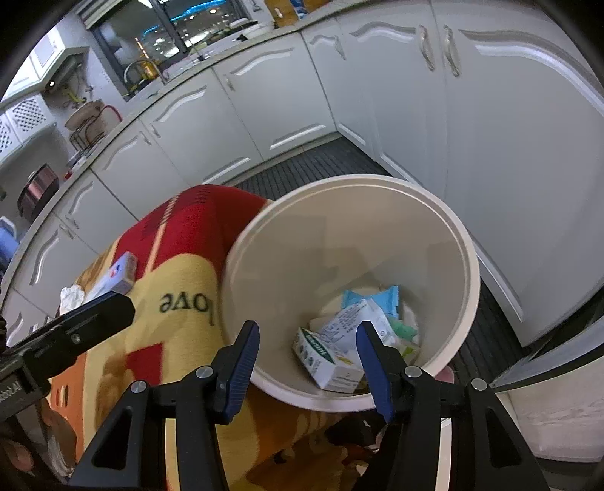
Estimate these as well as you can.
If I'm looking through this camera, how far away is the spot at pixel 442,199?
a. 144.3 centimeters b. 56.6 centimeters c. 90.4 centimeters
b.
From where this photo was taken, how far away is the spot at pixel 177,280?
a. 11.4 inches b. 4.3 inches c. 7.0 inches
c.
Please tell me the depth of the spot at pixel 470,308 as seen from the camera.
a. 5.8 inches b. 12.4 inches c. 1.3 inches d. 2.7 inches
a.
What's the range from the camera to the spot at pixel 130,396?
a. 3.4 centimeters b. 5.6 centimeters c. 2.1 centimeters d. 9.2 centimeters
b.
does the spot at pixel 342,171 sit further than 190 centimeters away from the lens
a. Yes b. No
b.
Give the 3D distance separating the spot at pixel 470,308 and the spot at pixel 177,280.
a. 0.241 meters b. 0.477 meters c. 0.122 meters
a.
